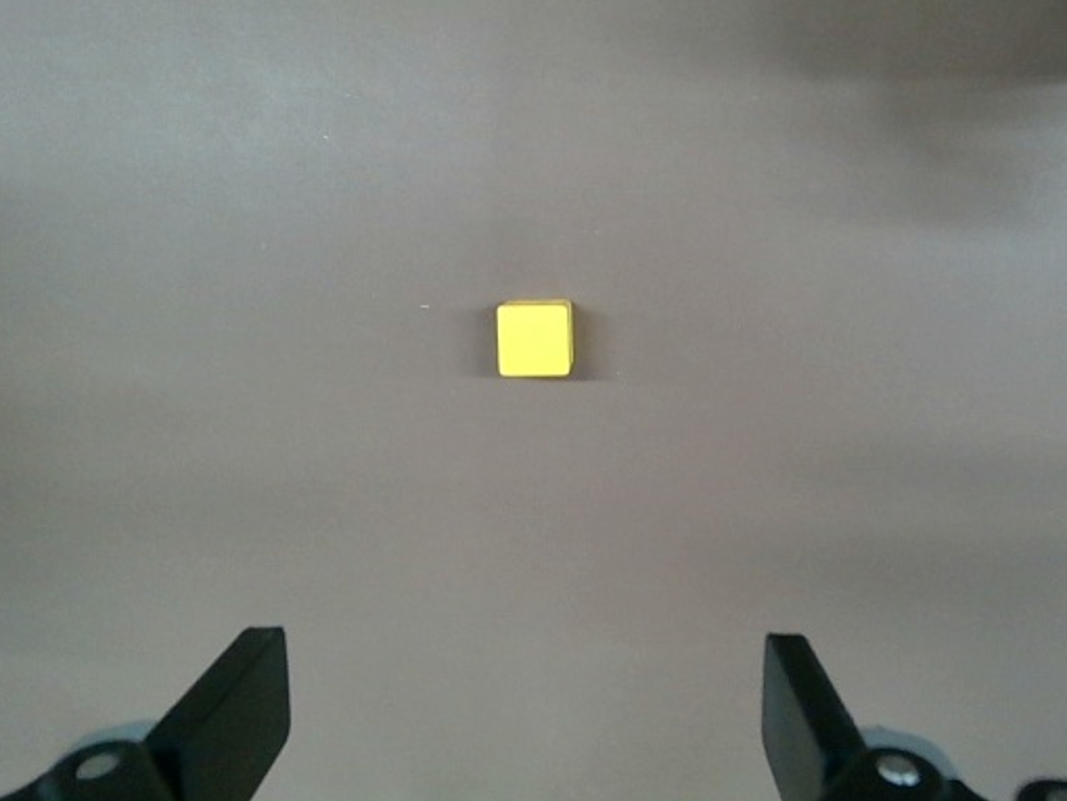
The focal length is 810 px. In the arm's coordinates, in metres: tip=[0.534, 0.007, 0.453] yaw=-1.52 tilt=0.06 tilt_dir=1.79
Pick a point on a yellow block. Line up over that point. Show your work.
Yellow block: at (532, 329)
Spot straight below the gripper: (599, 362)
Error right in the image: about -0.046 m
Error up in the image: about 0.030 m
Image right, in the arm's axes = (cos(yaw), sin(yaw)) = (cos(-1.52), sin(-1.52)) = (0.051, -0.999)
Image up, in the arm's axes = (-sin(yaw), cos(yaw)) = (0.999, 0.051)
Move = error right * image right + error up * image up = -0.046 * (0.051, -0.999) + 0.030 * (0.999, 0.051) = (0.028, 0.047) m
Goal = tip + move = (0.534, 0.007) + (0.028, 0.047) = (0.562, 0.054) m
Distance to move = sqrt(0.028^2 + 0.047^2) = 0.055 m
Lined up already (within 0.02 m)? 0.055 >= 0.02, so no
